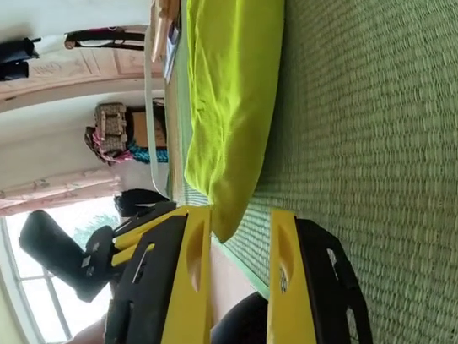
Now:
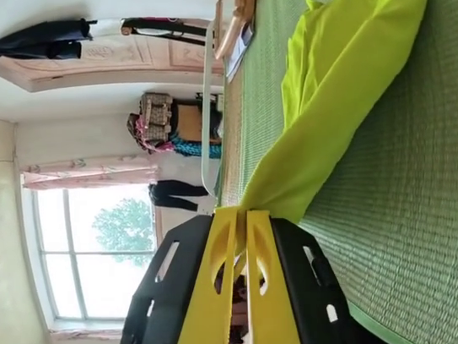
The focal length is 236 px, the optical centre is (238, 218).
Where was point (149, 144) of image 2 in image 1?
[108, 155]
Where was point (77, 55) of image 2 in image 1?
[25, 74]
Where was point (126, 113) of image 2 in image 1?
[82, 127]
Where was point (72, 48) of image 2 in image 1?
[20, 68]
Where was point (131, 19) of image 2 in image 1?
[73, 33]
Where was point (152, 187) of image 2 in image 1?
[117, 199]
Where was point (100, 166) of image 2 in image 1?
[63, 184]
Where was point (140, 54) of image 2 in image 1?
[87, 66]
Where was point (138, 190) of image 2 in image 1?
[104, 204]
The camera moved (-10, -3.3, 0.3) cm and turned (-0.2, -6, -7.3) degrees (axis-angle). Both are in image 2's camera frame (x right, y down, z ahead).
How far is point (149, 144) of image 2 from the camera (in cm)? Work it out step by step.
Same point in image 1: (108, 155)
Lens distortion: too large to triangulate
Estimated depth ≈ 248.2 cm
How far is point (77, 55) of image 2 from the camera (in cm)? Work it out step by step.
Same point in image 1: (25, 74)
Lens distortion: too large to triangulate
Estimated depth ≈ 112.0 cm
